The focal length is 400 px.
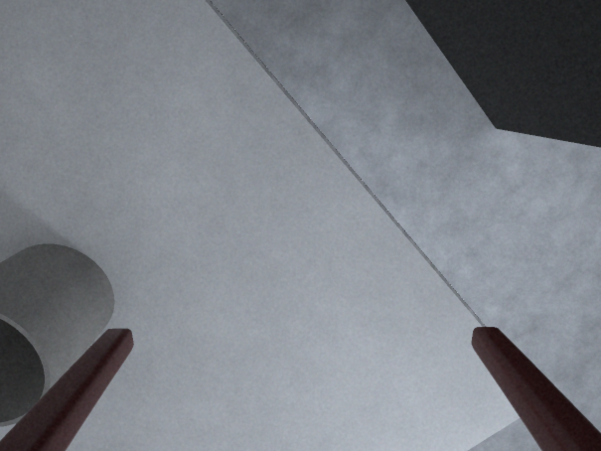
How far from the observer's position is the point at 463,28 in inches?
25.91

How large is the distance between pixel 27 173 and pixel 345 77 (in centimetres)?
67.1

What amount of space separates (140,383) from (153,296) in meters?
0.08

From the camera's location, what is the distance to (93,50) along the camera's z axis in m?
0.25

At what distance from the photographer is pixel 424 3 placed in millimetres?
716

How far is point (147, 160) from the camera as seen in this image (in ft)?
0.89

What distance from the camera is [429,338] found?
318 mm

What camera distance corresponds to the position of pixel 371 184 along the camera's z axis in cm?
89.2

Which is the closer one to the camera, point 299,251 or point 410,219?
point 299,251

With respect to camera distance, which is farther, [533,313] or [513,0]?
[533,313]

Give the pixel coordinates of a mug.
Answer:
(48, 315)

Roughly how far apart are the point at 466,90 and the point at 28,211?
32.09 inches

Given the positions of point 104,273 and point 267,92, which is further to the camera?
point 104,273

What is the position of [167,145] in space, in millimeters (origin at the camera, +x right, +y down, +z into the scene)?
(-89, -53, 268)

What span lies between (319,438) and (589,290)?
94.2 centimetres

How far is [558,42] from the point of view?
1.569 ft

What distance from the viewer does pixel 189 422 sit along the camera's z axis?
1.120ft

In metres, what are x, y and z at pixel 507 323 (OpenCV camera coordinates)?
(0.523, 0.247, 1.010)
